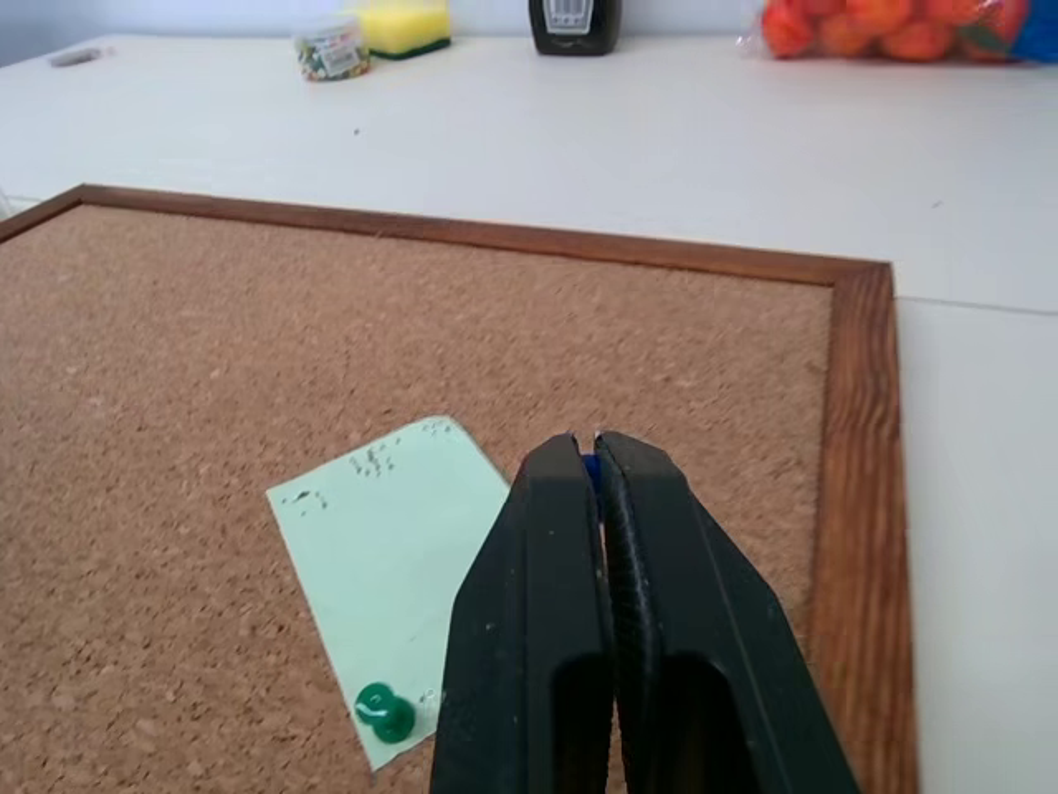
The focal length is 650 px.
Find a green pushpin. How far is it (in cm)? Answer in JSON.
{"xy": [389, 713], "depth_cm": 11.0}
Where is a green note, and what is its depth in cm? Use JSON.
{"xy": [399, 554], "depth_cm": 14.3}
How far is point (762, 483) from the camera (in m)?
0.149
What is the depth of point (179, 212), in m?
0.305
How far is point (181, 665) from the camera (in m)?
0.127
